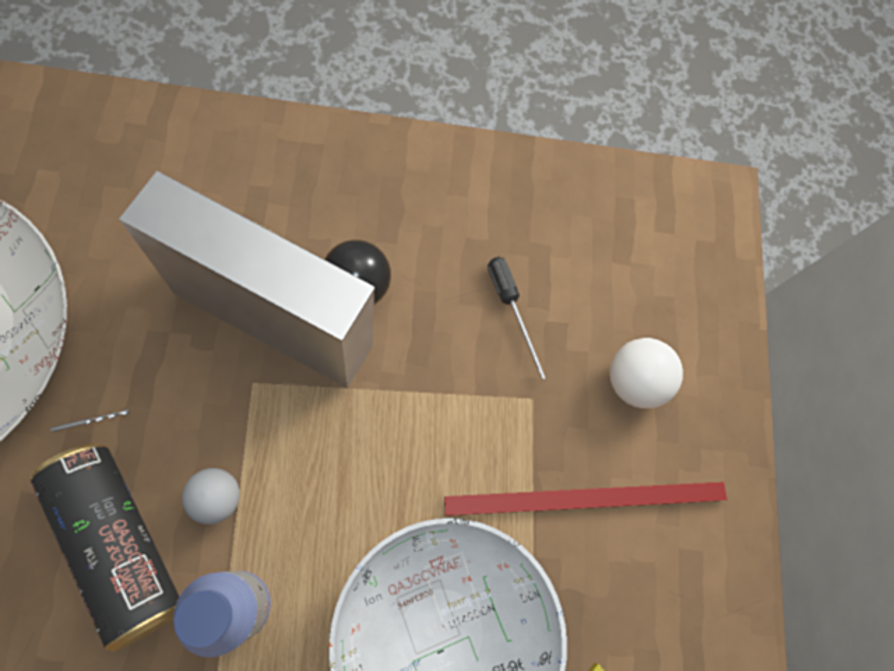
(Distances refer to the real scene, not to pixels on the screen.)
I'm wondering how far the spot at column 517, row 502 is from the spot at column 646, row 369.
143 mm

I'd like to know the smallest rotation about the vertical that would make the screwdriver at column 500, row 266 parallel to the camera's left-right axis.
70°

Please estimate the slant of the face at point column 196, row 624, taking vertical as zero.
90°

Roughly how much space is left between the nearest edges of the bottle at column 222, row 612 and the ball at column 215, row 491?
35 mm

